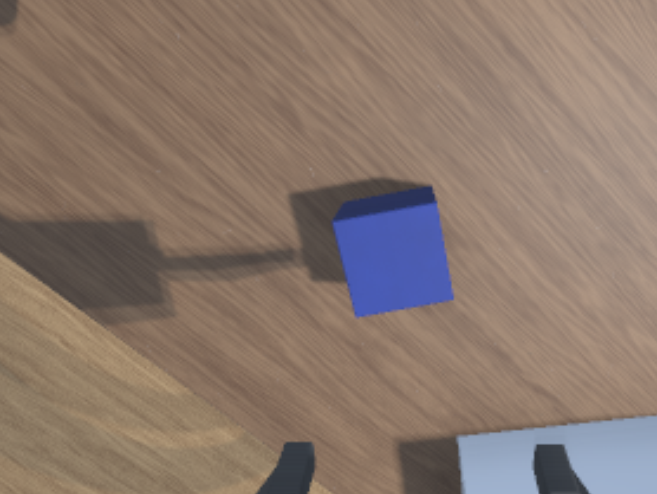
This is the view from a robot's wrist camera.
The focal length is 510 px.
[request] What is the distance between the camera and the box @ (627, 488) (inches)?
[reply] 9.8 inches
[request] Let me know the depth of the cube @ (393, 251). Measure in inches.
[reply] 9.7 inches
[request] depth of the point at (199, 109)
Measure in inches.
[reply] 11.6 inches
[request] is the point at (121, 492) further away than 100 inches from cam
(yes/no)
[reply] No
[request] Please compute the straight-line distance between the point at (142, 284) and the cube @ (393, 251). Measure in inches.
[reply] 6.3 inches
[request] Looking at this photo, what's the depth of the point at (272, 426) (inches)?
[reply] 13.5 inches
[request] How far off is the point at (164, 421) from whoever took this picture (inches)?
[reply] 56.1 inches
